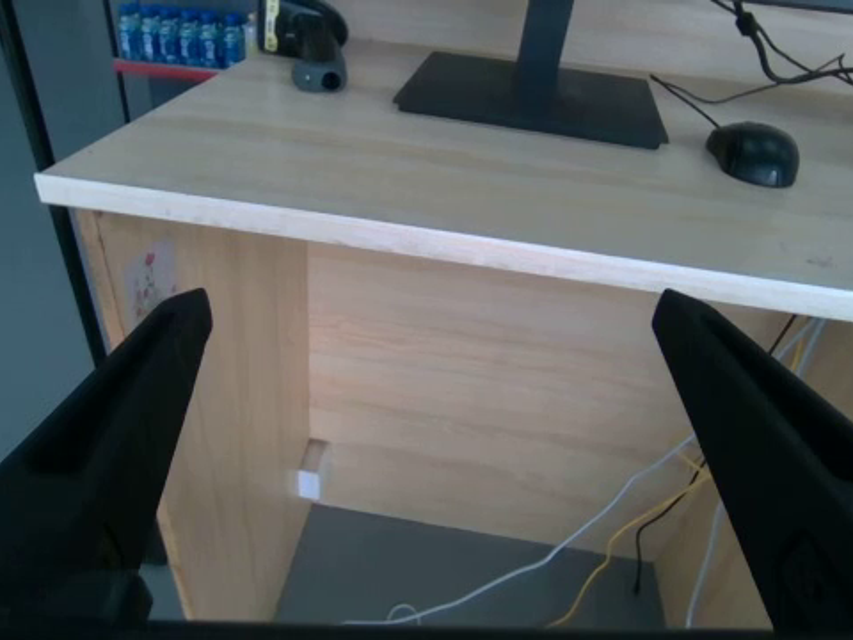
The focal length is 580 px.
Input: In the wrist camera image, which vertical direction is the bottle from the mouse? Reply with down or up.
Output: Up
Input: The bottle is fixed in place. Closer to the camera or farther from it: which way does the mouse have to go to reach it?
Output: Farther
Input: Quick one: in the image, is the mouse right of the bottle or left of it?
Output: Right
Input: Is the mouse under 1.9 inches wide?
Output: No
